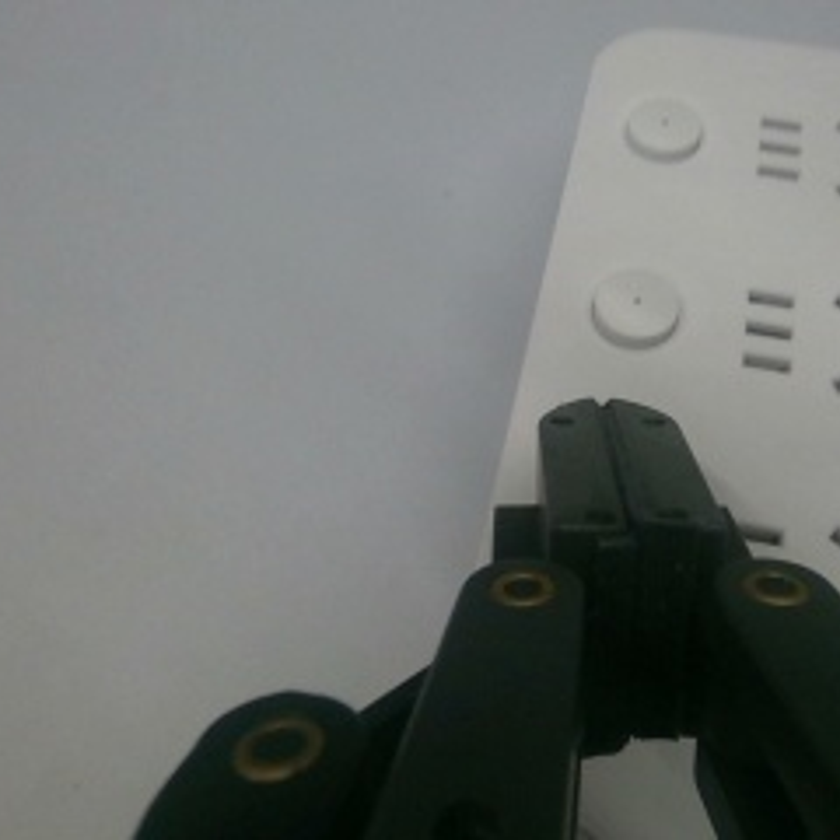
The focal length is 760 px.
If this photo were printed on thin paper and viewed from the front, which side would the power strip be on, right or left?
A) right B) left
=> A) right
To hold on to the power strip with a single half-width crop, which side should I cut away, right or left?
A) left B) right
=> A) left
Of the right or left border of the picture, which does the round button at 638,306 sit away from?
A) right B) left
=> B) left
